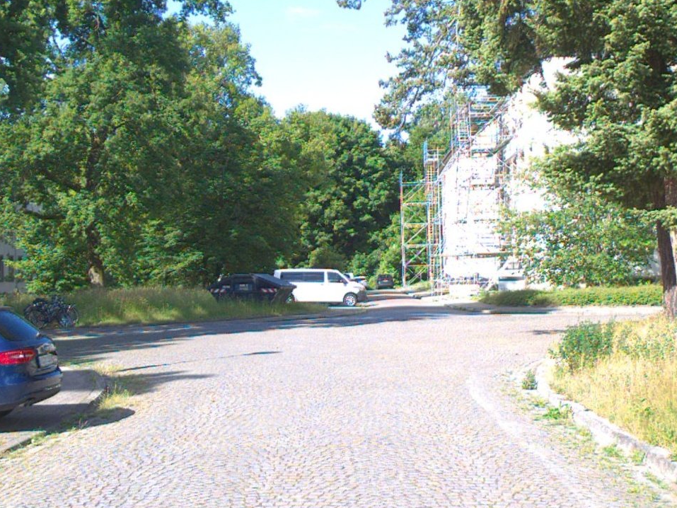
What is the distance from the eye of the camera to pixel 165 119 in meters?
62.3

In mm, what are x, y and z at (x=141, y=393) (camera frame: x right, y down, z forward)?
(-3052, 2070, 17784)

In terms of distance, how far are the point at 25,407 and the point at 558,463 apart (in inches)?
250

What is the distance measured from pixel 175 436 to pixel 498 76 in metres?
11.7

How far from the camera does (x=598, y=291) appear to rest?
1792 inches

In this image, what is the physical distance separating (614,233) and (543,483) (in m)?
41.4

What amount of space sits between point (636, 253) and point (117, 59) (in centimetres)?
2900

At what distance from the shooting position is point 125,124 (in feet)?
212

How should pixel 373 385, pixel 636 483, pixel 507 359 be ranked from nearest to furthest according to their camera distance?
pixel 636 483 → pixel 373 385 → pixel 507 359

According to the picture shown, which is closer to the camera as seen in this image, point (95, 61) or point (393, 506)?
point (393, 506)

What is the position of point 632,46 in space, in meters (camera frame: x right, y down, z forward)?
(5.02, -3.37, 19.43)

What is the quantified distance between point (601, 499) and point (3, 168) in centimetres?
5731

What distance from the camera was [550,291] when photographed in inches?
1907

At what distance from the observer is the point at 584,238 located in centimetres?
4937

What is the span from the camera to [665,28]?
19.0m

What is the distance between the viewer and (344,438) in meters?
11.4

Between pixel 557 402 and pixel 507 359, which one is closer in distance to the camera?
pixel 557 402

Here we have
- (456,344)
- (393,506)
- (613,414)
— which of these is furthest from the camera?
(456,344)

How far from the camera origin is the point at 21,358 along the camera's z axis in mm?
12987

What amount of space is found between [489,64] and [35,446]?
483 inches

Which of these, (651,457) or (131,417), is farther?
(131,417)

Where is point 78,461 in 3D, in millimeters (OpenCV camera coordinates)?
(-2470, 1883, 10886)

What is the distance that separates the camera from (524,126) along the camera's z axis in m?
61.9
